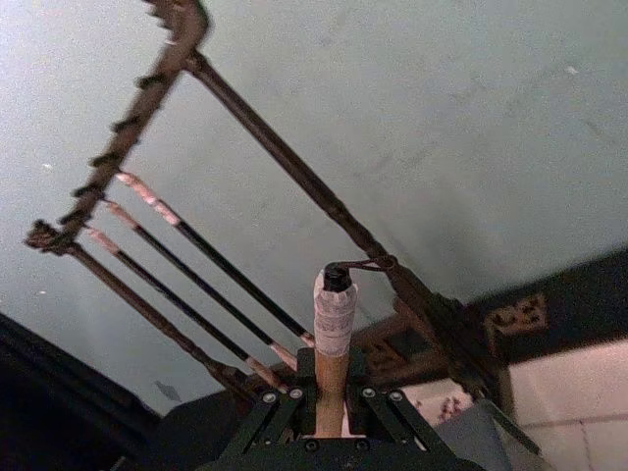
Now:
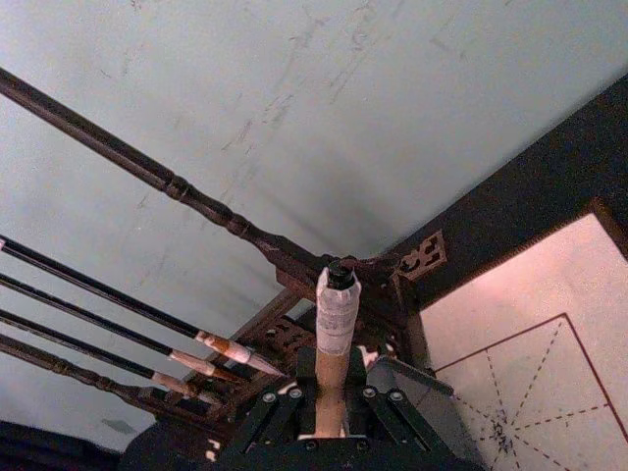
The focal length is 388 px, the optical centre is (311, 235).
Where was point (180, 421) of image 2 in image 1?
[251, 405]
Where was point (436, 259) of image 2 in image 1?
[534, 321]
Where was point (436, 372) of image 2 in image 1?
[521, 427]
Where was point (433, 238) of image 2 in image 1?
[533, 301]
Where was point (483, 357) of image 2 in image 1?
[576, 427]
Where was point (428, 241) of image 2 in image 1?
[527, 302]
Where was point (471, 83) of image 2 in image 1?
[613, 166]
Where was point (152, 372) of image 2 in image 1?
[247, 356]
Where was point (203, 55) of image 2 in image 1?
[367, 94]
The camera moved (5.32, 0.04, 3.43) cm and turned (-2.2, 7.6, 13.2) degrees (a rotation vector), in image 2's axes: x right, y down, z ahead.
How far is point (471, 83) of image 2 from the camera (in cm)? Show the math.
Same point in image 1: (613, 166)
Lens distortion: small
Corrected for the turn = (613, 166) rotated by (2.2, -7.6, -13.2) degrees = (518, 100)
Disparity in x = 518 - 471 = 47 px
Pixels from centre = 518 - 311 = 207 px
Depth = (focal length × move right - pixels from centre × move ahead) / disparity = (388 × 5.32 - 207 × 3.43) / 47 = (2064.16 - 710.01) / 47 = 1354.15 / 47 = 28.8 cm
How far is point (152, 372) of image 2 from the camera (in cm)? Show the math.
Same point in image 1: (247, 356)
Lens distortion: small
Corrected for the turn = (247, 356) rotated by (2.2, -7.6, -13.2) degrees = (223, 360)
Disparity in x = 223 - 152 = 71 px
Pixels from centre = 223 - 311 = -88 px
Depth = (focal length × move right - pixels from centre × move ahead) / disparity = (388 × 5.32 - (-88) × 3.43) / 71 = (2064.16 - (-301.84)) / 71 = 2366 / 71 = 33.3 cm
